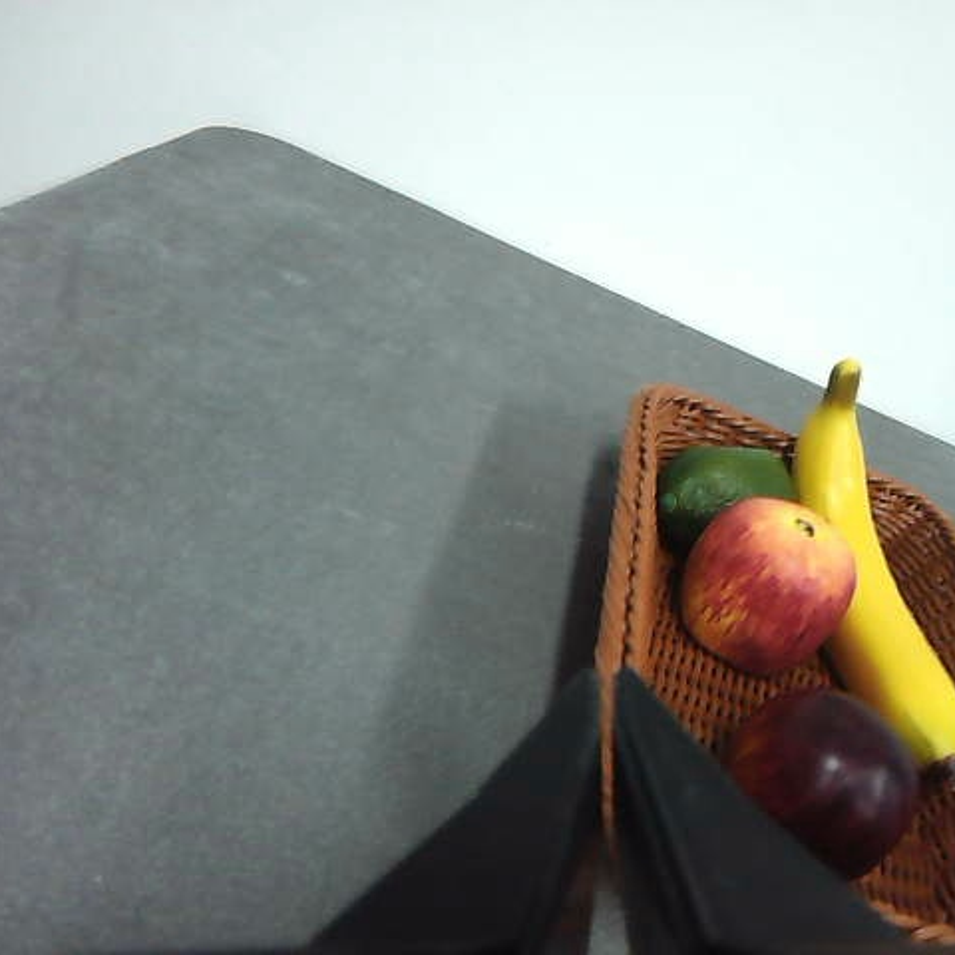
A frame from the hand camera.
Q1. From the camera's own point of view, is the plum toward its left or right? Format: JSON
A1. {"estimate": "right"}

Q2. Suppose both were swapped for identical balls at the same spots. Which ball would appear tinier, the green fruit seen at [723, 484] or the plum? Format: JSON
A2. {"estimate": "the green fruit"}

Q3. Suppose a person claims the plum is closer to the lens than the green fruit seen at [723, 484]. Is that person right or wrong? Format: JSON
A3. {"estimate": "right"}

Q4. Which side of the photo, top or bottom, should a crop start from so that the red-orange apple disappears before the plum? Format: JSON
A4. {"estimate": "top"}

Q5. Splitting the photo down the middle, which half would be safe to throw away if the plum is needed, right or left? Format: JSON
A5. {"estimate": "left"}

